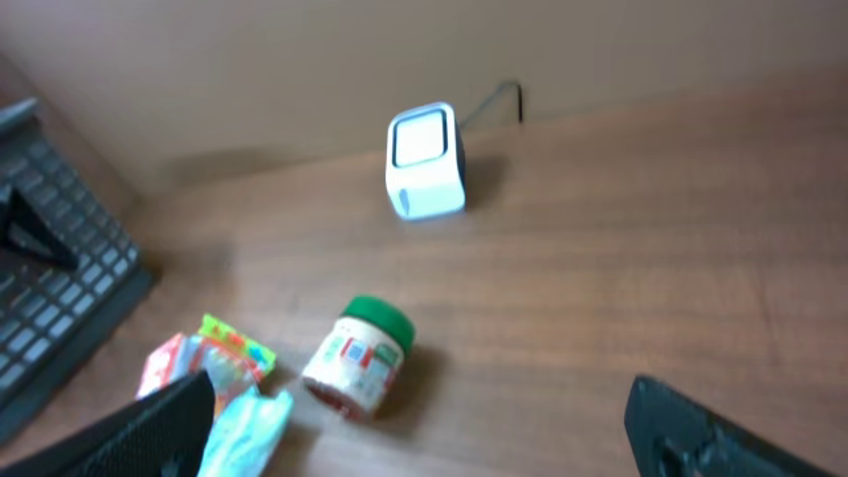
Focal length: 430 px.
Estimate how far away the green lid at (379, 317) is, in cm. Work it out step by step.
Physical size ≈ 6.2 cm
Edges: (351, 300), (413, 339)
Apparent size = √((413 − 351)² + (339 − 300)²) = 73 px
Distance = focal length × physical size / apparent size = 430 × 6.2 / 73 = 36.5 cm
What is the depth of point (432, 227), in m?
0.52
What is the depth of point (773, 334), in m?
0.29
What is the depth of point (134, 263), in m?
0.64
